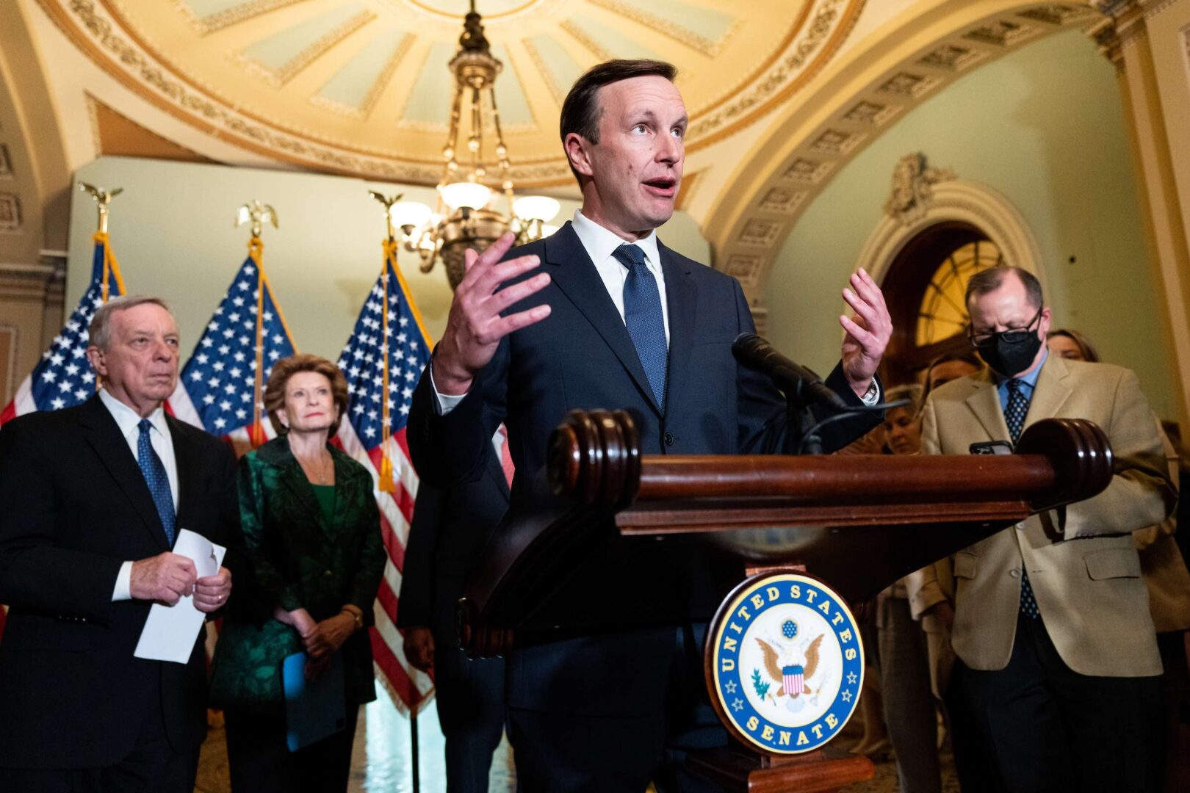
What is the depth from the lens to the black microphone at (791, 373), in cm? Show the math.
Edges: (734, 340), (841, 412)
Actual span parallel to the image plane ≈ 13.8 cm
Span in the image = √((841 - 734)² + (412 - 340)²) = 129 px
Focal length ≈ 900 px
Distance = focal length · actual span / span in the image = 900 · 13.8 / 129 = 96.3 cm
